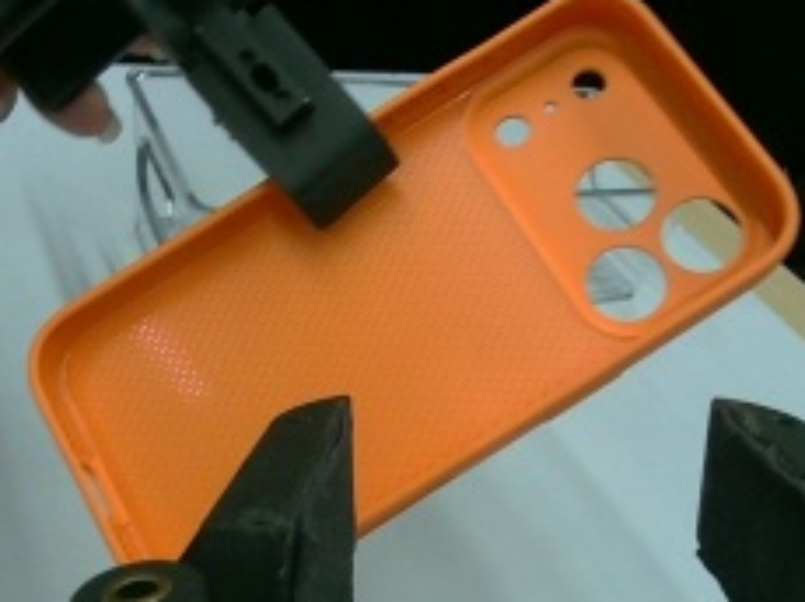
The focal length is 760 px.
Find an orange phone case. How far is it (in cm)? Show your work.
Position in the image: (432, 309)
Edge pixels: (88, 501), (718, 102)
Size in pixels = √((718 − 88)² + (501 − 102)²) = 746 px
True size ≈ 15.4 cm
Distance from the camera = focal length × true size / size in pixels = 760 × 15.4 / 746 = 15.7 cm
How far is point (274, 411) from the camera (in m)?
0.160
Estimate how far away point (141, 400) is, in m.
0.162
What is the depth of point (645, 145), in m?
0.165
